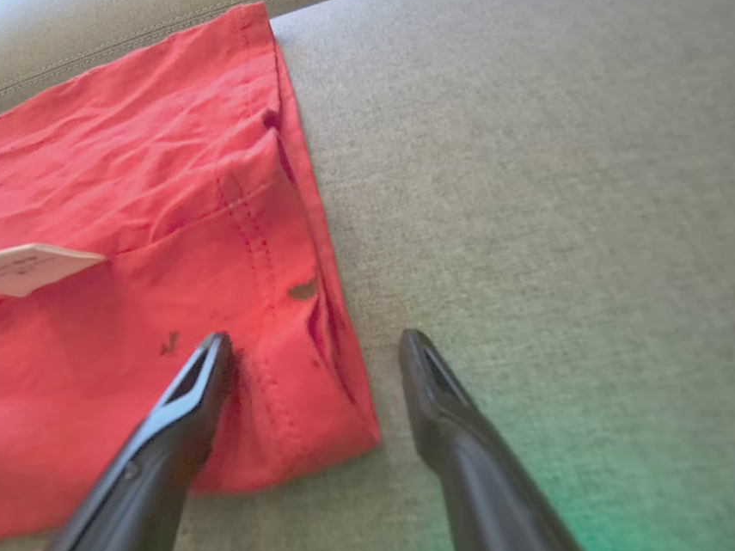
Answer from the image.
I need the actual distance from the white label at (15, 268) to the spot at pixel (671, 244), not the on-screen one. (Unit: cm)
Answer: 17.9 centimetres
I need the actual distance from the spot at pixel (591, 45) to the spot at pixel (48, 61), not the on-screen one. (Unit: cm)
Answer: 45.0 centimetres
I need the actual distance from the spot at pixel (666, 20) to the spot at pixel (263, 52), not the on-screen one. (Unit: cm)
Answer: 15.9 centimetres
I need the actual distance from the spot at pixel (184, 435) to the spot at pixel (516, 51), not the on-screen one. (Unit: cm)
Answer: 17.2 centimetres
Find the distance between the white label at (15, 268) and the camera. (Unit: cm)
Answer: 11.3 centimetres
the spot at pixel (263, 52) vs the spot at pixel (591, 45), which is further away
Answer: the spot at pixel (263, 52)
Is the camera more than 40 centimetres away from the spot at pixel (516, 51)? Return a boolean.
Answer: false
Does the gap between the lens and the spot at pixel (671, 244) exceed 20 centimetres? Return a boolean.
Answer: false
